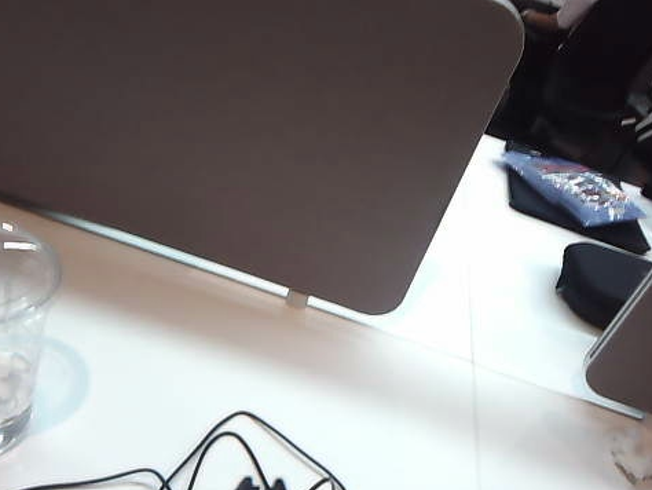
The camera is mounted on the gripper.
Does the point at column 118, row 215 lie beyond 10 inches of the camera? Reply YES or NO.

YES

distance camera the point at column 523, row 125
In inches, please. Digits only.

118.9

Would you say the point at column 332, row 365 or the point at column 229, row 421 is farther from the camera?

point at column 332, row 365

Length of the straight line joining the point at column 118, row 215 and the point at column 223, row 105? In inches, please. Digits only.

6.8

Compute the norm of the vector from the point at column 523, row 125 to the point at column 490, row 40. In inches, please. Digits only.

106.8

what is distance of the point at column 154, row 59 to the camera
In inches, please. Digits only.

20.6

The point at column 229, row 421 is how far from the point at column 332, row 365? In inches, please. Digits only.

5.0

